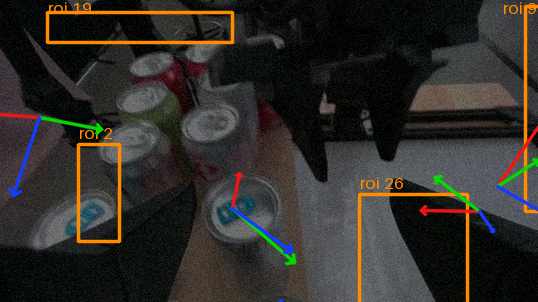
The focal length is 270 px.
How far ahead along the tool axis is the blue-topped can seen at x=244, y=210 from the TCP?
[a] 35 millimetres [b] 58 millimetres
[b]
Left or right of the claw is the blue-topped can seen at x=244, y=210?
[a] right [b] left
[b]
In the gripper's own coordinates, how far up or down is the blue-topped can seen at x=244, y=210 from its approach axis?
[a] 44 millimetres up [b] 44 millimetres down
[b]
